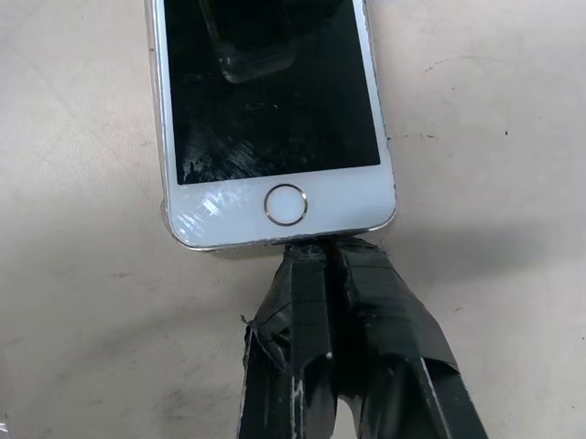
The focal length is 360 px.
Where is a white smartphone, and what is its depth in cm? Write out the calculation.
Position in the image: (273, 148)
Edges: (157, 127), (379, 104)
Size in pixels = √((379 - 157)² + (127 - 104)²) = 223 px
Actual size ≈ 5.6 cm
Distance from the camera = focal length · actual size / size in pixels = 360 · 5.6 / 223 = 9.0 cm
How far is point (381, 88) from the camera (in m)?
0.10
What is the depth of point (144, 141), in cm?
9.5
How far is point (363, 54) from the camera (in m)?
0.09
